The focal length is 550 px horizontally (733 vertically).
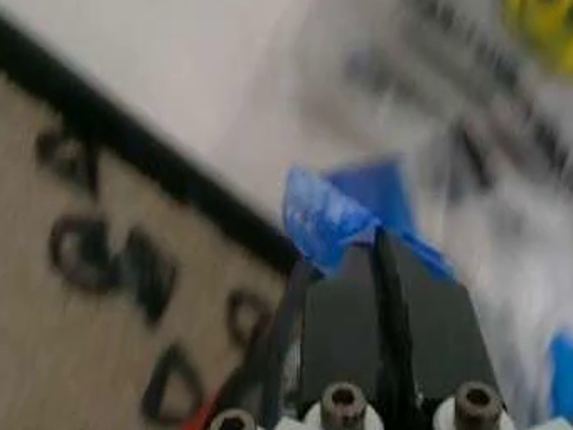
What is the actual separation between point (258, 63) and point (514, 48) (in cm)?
21.7

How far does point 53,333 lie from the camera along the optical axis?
1.514 feet

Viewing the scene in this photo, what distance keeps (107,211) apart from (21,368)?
0.462 ft

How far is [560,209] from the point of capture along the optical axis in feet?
1.51

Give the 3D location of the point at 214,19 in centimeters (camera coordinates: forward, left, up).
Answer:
(47.6, 5.8, 12.2)

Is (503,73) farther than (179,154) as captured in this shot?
No

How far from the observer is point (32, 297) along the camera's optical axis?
18.30 inches

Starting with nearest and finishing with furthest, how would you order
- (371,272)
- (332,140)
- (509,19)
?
(371,272) < (509,19) < (332,140)

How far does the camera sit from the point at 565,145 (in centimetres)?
44.4

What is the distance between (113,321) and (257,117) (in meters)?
0.19

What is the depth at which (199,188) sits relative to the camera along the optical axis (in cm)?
57.8

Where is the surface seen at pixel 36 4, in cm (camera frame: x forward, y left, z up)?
(48.8, 21.0, 13.2)

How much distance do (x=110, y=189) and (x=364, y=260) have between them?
45.8cm

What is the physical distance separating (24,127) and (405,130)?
1.144 ft

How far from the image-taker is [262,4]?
0.46 meters

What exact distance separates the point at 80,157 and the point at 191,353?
0.18 m

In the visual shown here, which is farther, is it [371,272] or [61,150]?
[61,150]

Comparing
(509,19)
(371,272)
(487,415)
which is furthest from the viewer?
(509,19)

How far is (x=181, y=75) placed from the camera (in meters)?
0.51

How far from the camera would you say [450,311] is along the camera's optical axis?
0.358ft

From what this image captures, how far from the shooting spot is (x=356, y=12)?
42.5cm

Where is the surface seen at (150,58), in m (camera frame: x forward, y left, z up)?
(0.504, 0.118, 0.103)
